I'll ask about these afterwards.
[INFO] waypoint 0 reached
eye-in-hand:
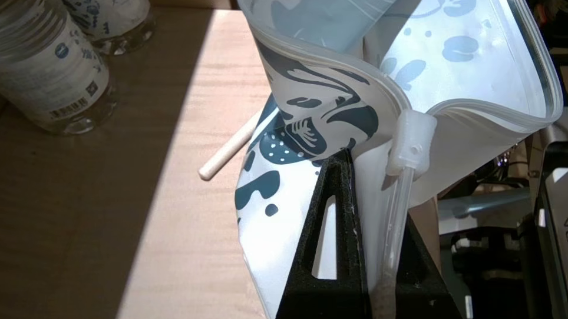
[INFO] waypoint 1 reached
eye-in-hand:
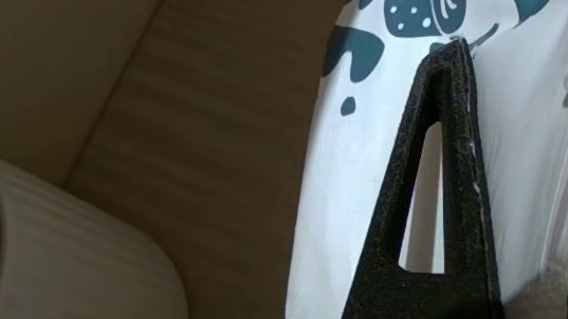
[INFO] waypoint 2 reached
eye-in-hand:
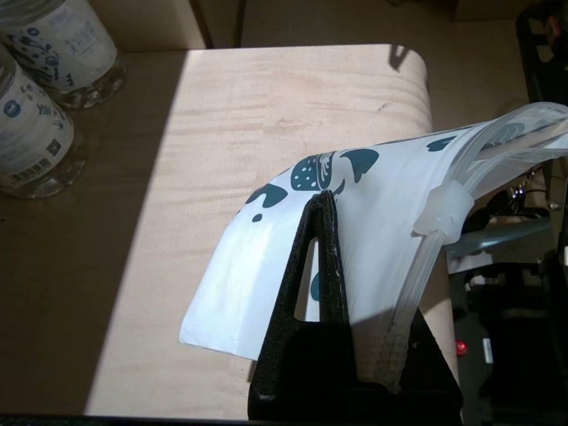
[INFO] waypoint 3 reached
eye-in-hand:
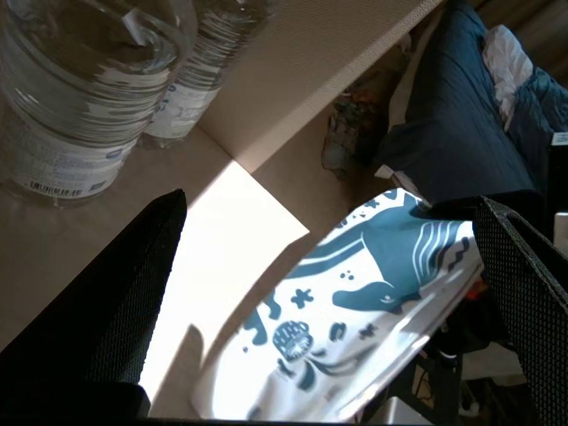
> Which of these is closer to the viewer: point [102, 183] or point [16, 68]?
point [16, 68]
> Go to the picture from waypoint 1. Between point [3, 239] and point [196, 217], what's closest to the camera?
point [3, 239]
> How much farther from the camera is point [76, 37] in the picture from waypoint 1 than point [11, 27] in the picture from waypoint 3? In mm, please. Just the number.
144
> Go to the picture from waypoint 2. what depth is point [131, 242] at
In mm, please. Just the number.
265
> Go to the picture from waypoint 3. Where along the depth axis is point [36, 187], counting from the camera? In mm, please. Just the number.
221
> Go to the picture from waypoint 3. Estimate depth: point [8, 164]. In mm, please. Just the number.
213
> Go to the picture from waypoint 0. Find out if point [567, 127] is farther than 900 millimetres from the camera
No.
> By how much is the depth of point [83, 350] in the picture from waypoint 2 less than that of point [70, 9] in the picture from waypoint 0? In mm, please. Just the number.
82
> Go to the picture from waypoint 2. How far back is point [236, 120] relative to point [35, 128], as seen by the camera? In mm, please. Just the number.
51
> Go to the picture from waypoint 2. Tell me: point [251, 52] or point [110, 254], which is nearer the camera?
point [110, 254]
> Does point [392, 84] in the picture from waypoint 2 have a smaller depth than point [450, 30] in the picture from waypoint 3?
Yes.
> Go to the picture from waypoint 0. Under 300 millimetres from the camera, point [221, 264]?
Yes.
